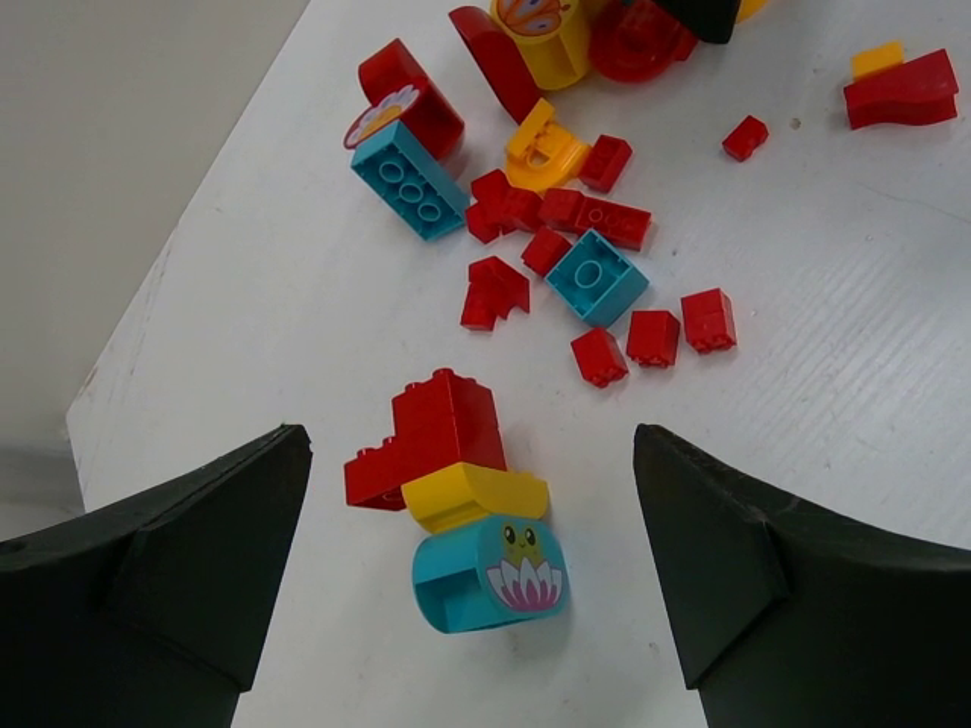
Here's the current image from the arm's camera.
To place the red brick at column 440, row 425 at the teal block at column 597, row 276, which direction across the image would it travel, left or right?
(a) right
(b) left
a
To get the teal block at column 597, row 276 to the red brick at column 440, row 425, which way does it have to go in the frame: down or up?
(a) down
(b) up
a
